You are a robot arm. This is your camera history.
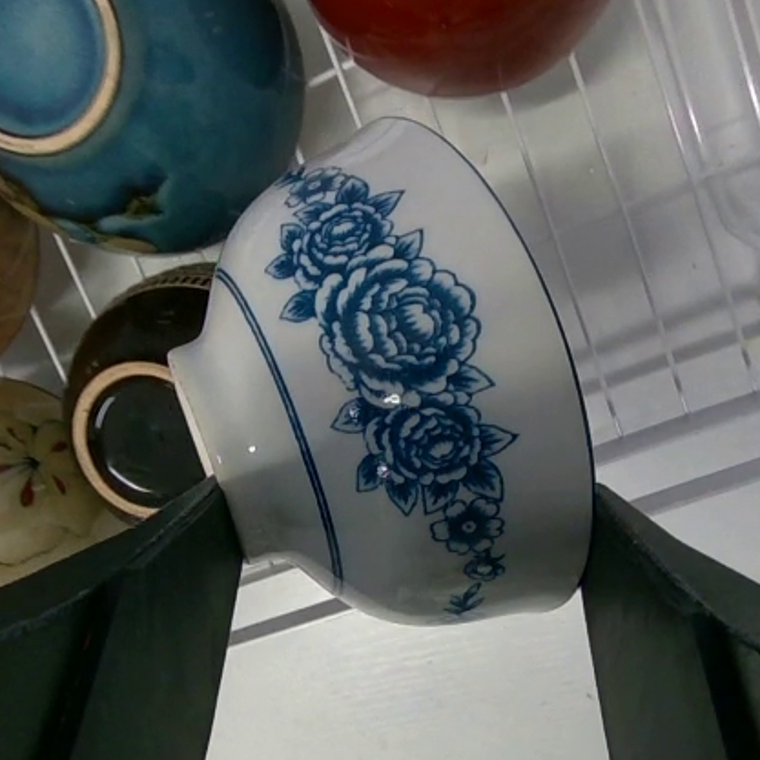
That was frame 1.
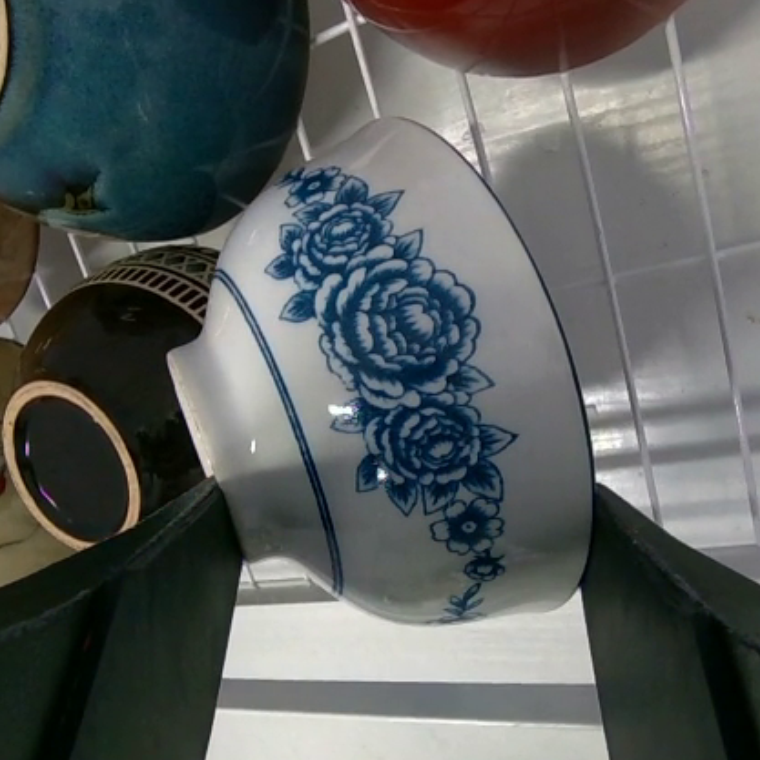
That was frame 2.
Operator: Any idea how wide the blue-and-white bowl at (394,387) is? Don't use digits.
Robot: Seven centimetres.
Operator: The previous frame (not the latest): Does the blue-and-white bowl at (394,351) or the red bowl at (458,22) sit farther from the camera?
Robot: The red bowl.
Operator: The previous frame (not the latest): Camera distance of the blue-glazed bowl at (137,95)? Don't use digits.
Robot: Twenty-one centimetres.
